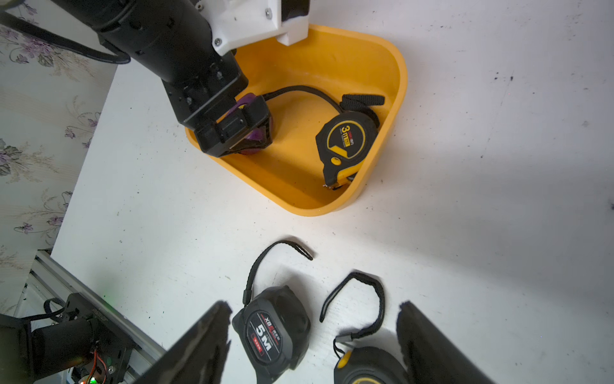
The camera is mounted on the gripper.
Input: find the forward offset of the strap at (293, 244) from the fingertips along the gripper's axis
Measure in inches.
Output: 5.1 inches
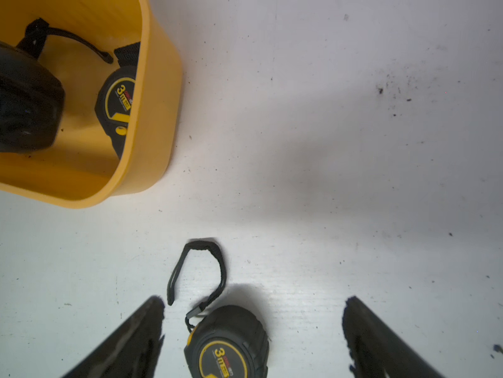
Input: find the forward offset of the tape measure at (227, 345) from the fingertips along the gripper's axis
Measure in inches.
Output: 1.0 inches
